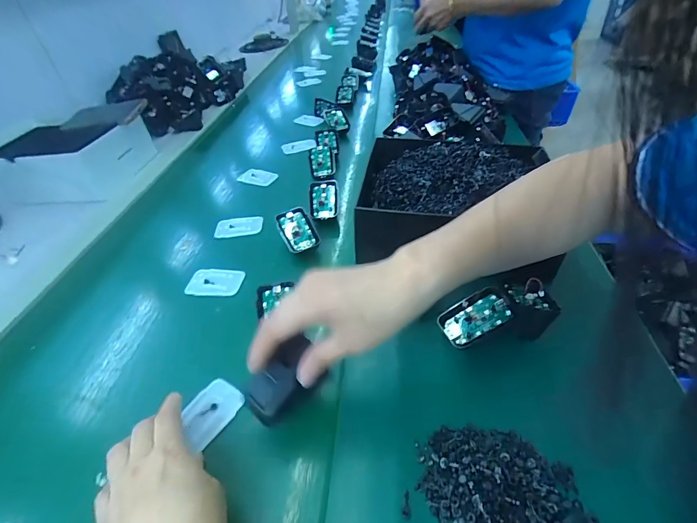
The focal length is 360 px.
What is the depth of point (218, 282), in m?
0.46
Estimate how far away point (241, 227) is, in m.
0.54
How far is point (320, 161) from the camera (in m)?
0.62
